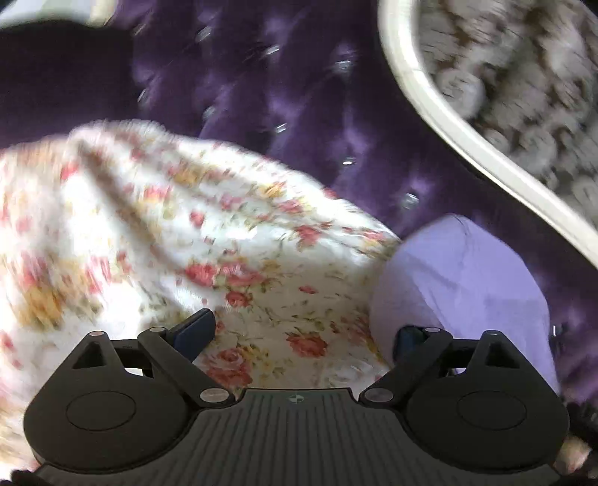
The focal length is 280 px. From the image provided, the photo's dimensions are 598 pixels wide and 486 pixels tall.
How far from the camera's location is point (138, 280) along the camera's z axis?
13.4cm

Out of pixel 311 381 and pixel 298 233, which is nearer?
pixel 311 381

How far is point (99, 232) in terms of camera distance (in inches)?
5.53

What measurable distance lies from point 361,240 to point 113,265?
21.0 centimetres

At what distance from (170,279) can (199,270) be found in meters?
0.02

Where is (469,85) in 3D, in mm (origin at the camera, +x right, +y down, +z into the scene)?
(215, -202, 249)

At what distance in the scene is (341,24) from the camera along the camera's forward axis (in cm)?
25.1

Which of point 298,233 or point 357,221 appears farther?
point 357,221

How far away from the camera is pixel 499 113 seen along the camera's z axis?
24.2 centimetres

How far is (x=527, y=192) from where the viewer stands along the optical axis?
0.24 meters

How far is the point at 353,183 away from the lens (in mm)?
322

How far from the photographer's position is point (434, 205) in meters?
0.29

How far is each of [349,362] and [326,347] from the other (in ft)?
0.06

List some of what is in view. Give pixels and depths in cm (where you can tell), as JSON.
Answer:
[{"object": "floral sheet", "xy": [187, 224], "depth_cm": 19.7}, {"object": "small lilac garment", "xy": [460, 284]}]

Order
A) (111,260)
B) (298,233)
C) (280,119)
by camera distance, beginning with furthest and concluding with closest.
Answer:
(280,119) → (298,233) → (111,260)

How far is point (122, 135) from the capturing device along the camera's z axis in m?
0.26

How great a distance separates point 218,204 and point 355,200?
168 millimetres

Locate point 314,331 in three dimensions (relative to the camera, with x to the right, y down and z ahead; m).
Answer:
(0.011, 0.050, 0.166)
